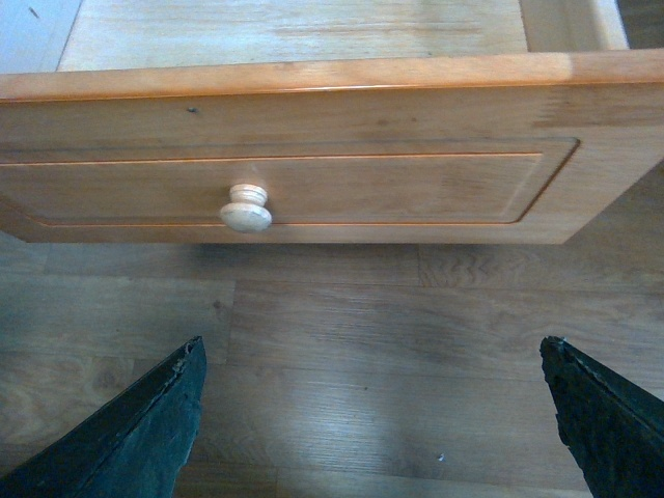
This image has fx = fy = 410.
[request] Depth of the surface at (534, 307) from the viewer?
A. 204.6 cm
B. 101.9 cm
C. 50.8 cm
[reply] C.
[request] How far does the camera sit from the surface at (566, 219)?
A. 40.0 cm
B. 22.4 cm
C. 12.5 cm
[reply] B.
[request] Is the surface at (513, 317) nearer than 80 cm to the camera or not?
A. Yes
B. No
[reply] A.
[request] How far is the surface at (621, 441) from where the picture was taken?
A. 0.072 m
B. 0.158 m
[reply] A.
